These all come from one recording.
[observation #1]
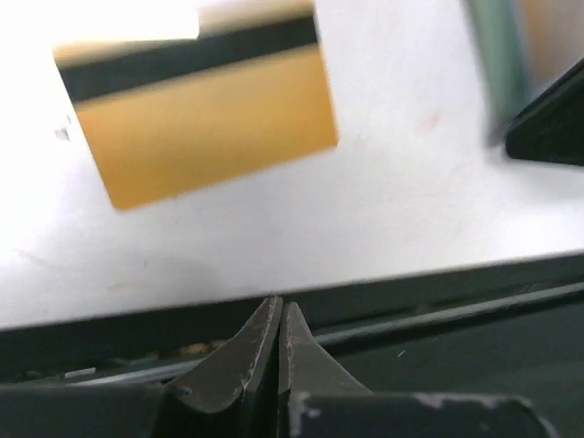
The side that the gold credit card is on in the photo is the left.
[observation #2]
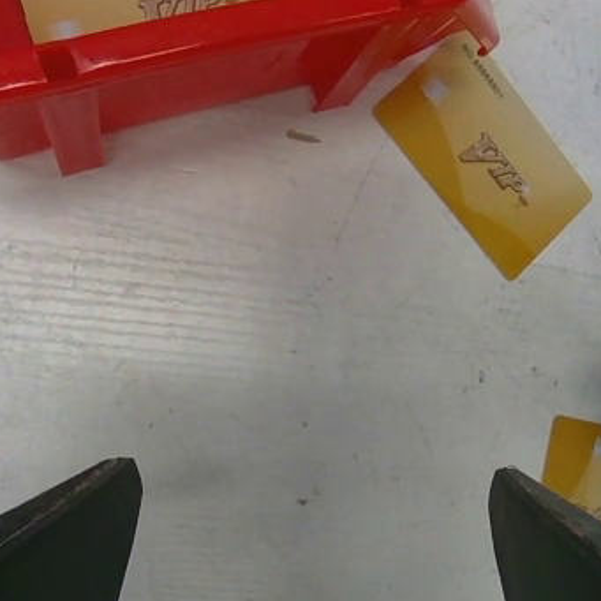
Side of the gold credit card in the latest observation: right.
